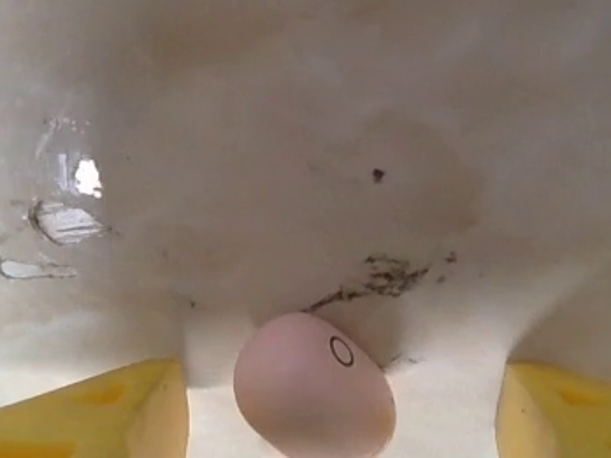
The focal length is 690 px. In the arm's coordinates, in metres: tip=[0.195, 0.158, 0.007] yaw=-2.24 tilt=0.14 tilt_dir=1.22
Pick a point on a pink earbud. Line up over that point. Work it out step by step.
Pink earbud: at (311, 397)
Going straight down, the gripper lands at: (342, 392)
Error right in the picture ≈ -0.002 m
Error up in the picture ≈ 0.010 m
Picture right, in the arm's axes = (cos(yaw), sin(yaw)) = (cos(-2.24), sin(-2.24)) = (-0.620, -0.784)
Picture up, in the arm's axes = (-sin(yaw), cos(yaw)) = (0.784, -0.620)
Move = error right · picture right + error up · picture up = -0.002 · (-0.620, -0.784) + 0.010 · (0.784, -0.620) = (0.009, -0.005) m
Target = tip + move = (0.195, 0.158) + (0.009, -0.005) = (0.204, 0.153) m
Distance to move = √(0.009² + (-0.005)²) = 0.010 m
Lined up before the move (within 0.02 m)? 0.010 < 0.02, so yes
